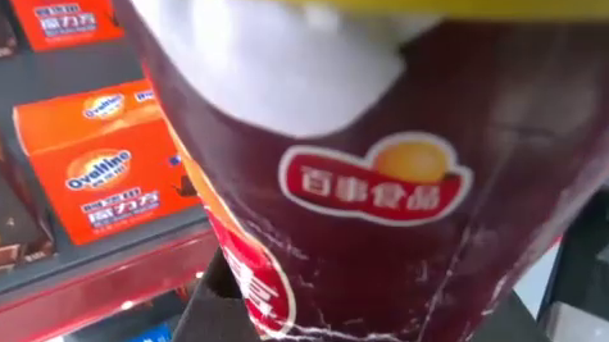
Q: Tell me how far into the scene pixel 571,313 sits, measured from the camera. (Unit: cm) Just the number.
A: 40.9
Q: How far off is pixel 136,150 from whoever took this picture in cm? Just the number.
A: 27.0
Q: Farther one, pixel 37,314 or pixel 76,87?
A: pixel 76,87
Q: Find the distance between pixel 132,287 and the camera. (Unit: cm) Just the number.
A: 31.6
Q: Tell me the distance from the viewpoint to pixel 45,300. (Unit: cm) Just the number.
A: 28.4
Q: Depth of pixel 182,213 from the viewer in cm? Just the number.
A: 33.4
